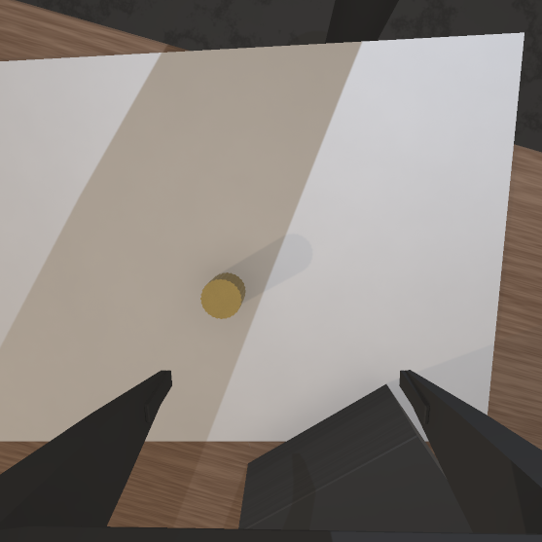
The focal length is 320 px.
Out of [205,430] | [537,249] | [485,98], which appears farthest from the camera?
[205,430]

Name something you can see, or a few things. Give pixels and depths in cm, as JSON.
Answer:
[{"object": "box", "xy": [353, 477], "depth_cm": 23.0}, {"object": "cap", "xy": [223, 296], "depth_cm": 25.3}]

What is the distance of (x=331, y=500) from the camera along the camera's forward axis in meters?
0.234

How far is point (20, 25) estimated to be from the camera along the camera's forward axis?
25.2 centimetres

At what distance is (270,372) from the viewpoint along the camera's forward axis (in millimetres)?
293

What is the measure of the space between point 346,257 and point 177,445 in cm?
24.3

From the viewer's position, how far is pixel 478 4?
764 mm

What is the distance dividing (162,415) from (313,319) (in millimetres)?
171

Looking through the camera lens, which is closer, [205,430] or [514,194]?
[514,194]

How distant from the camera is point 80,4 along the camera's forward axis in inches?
31.52

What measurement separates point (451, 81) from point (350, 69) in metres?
0.077

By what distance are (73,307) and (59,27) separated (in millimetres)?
228

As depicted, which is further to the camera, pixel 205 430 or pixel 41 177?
pixel 205 430

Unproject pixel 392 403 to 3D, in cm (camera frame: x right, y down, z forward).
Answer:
(10.0, 10.9, 26.4)

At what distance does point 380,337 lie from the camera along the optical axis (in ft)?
0.928

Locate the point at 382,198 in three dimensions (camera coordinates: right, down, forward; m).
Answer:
(0.092, -0.059, 0.262)

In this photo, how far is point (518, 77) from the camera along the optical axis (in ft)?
0.793

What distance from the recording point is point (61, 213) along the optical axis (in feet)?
0.902
